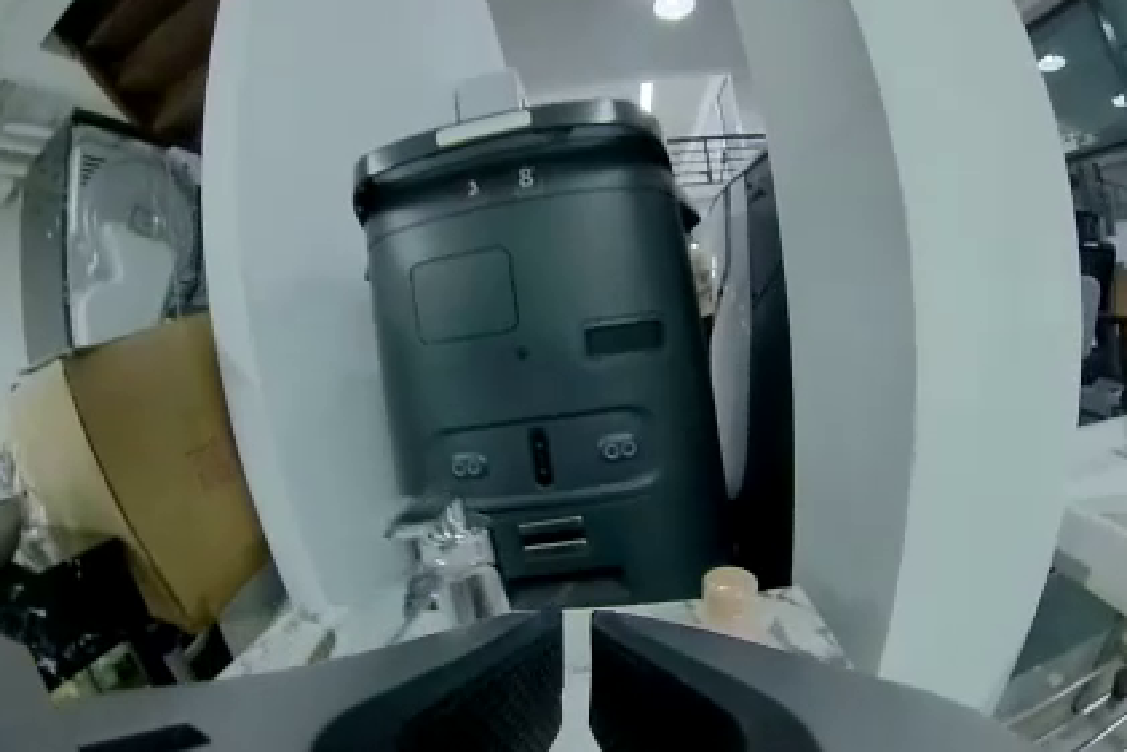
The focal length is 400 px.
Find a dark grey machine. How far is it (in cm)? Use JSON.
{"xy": [544, 346], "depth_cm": 57.5}
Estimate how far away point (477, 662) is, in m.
0.08
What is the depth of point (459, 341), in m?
0.58
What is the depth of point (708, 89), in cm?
453.2
